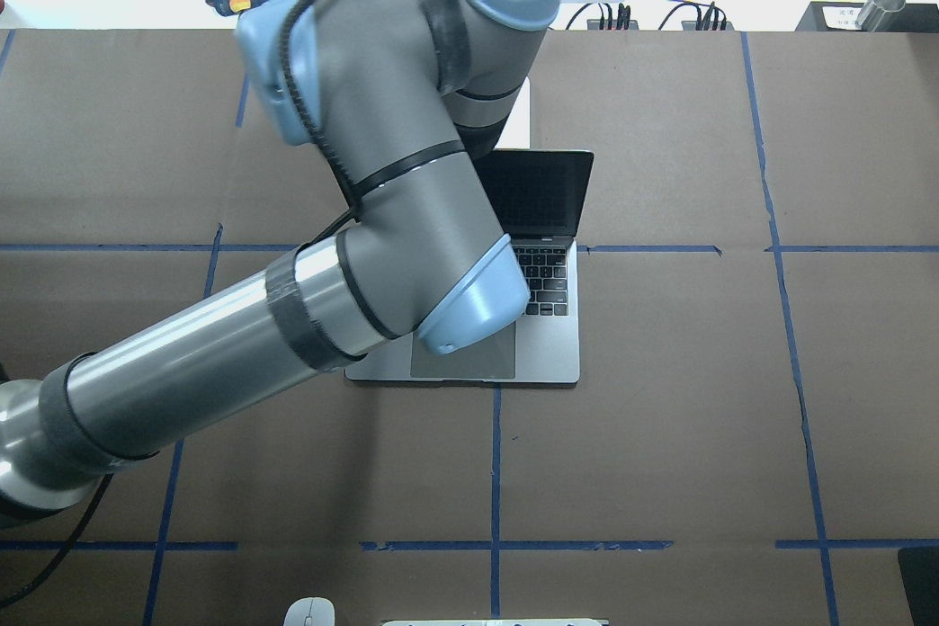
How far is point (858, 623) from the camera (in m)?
0.732
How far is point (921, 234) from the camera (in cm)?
90.9
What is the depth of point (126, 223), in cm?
90.2
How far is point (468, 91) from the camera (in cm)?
43.0
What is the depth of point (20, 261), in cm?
88.6
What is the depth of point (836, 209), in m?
0.928
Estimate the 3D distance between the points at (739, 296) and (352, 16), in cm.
68.8
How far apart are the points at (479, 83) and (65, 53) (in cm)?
96.6
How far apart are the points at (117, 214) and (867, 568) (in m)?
1.105
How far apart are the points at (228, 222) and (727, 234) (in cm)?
71.8
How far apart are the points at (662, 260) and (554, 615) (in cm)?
48.7
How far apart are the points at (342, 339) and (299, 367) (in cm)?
3.5
